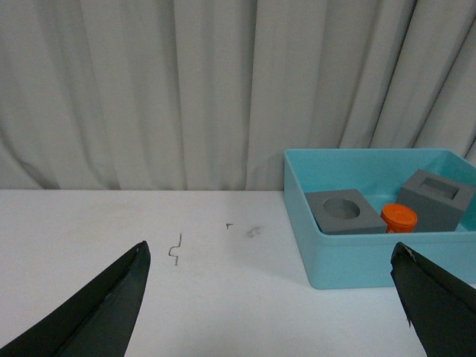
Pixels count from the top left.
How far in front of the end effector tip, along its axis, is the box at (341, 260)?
18.9cm.
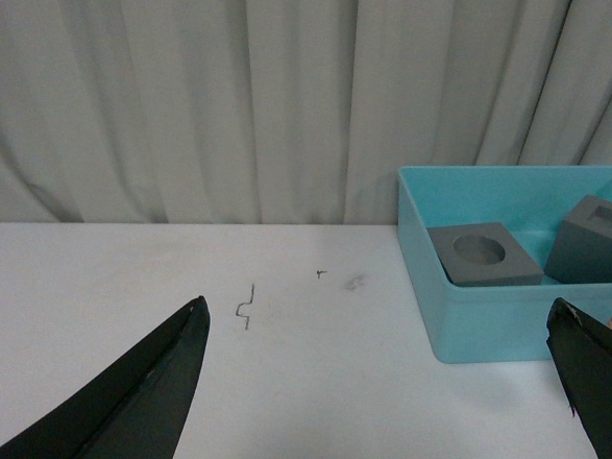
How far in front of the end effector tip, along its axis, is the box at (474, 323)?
18.9cm.
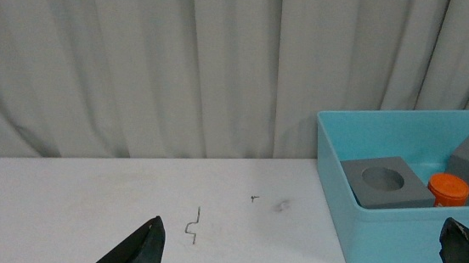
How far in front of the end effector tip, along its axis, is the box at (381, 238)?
18.9cm.
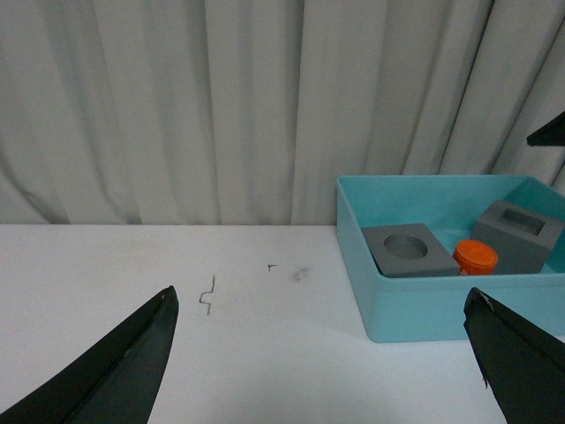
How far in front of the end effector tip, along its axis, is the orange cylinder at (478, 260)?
24.1cm.
